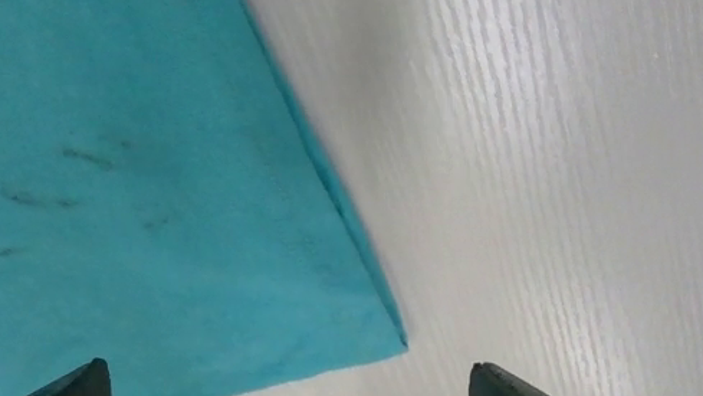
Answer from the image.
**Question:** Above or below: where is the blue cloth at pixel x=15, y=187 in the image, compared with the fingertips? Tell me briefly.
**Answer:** The blue cloth at pixel x=15, y=187 appears above the fingertips in the image.

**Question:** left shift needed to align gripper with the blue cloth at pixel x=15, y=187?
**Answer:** Yep

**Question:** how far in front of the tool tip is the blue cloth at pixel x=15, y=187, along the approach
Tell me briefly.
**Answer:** It's 6.9 cm.

